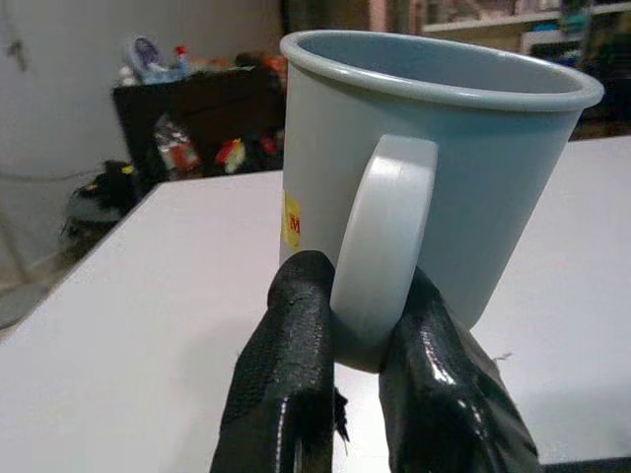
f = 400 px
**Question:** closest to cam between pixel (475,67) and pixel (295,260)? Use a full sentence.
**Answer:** In this photo, of pixel (475,67) and pixel (295,260), the one closer to the camera is pixel (295,260).

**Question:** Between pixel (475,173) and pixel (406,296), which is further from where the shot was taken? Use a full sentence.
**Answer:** Of pixel (406,296) and pixel (475,173), the more distant from the viewpoint is pixel (475,173).

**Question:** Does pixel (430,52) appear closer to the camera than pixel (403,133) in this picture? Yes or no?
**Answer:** No.

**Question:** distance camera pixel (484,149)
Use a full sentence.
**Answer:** Pixel (484,149) lies at roughly 8.6 cm from the camera.

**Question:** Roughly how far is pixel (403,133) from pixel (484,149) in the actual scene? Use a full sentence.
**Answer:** The actual distance between pixel (403,133) and pixel (484,149) is close to 1.8 cm.

